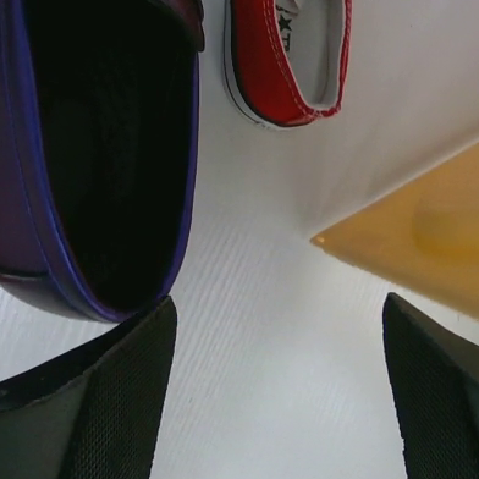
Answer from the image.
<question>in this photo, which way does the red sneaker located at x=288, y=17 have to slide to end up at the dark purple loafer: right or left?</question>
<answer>left</answer>
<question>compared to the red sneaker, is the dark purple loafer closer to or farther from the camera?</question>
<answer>closer</answer>
